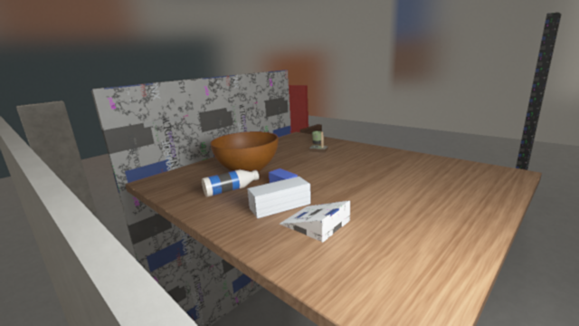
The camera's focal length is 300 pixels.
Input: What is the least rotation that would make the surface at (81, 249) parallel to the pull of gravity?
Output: About 90 deg.
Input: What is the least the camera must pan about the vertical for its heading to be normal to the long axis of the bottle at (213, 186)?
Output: About 29 deg.
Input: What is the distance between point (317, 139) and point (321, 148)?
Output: About 12.6cm.
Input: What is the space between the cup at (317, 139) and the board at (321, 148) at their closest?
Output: About 6.8cm.
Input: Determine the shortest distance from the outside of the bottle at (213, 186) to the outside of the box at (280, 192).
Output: About 12.3cm.
